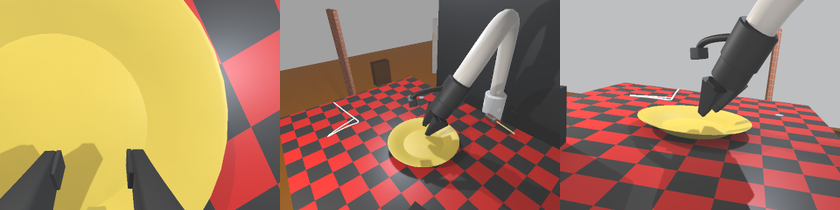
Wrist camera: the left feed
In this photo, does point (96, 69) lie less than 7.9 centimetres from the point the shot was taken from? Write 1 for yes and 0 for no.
0

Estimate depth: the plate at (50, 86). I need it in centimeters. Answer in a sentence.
I'd say 12 centimetres.

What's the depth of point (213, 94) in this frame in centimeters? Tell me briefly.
Roughly 12 centimetres from the viewpoint.

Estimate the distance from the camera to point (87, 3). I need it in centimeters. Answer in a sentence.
It's about 11 centimetres away.

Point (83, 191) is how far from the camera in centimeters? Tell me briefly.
Roughly 12 centimetres from the viewpoint.

